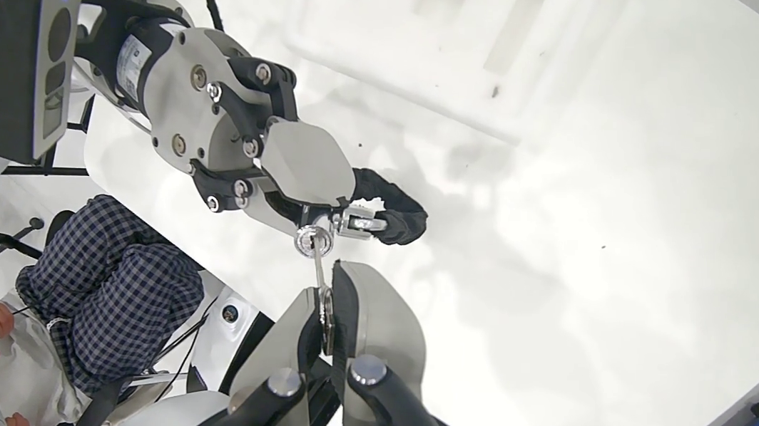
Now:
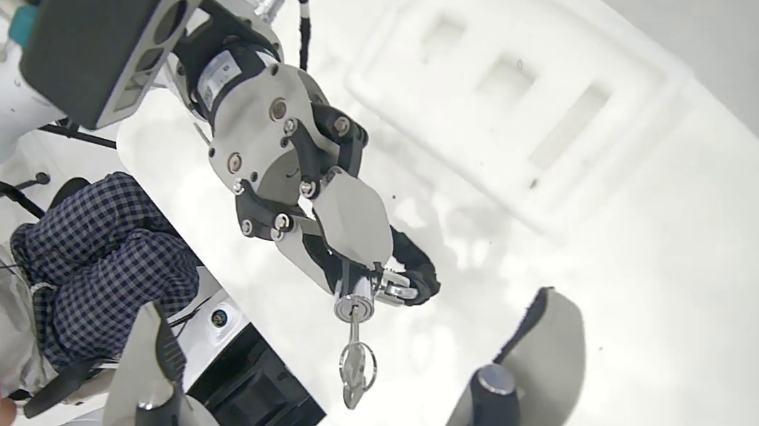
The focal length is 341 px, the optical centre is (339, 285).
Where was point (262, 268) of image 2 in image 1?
[252, 252]
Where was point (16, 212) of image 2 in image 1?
[19, 260]
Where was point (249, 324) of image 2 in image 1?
[259, 313]
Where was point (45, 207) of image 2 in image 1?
[42, 248]
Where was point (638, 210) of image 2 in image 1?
[612, 94]
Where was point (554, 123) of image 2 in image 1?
[502, 24]
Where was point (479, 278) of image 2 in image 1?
[466, 208]
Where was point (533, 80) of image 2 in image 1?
out of view
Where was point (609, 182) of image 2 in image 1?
[575, 72]
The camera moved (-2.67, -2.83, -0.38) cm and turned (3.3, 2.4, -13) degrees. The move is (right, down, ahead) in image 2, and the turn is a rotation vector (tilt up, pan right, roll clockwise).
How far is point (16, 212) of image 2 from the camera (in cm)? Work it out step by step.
Same point in image 1: (19, 260)
Lens distortion: too large to triangulate
Estimated depth ≈ 148.8 cm
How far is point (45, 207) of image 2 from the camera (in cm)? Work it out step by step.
Same point in image 1: (42, 248)
Lens distortion: too large to triangulate
Estimated depth ≈ 154.4 cm
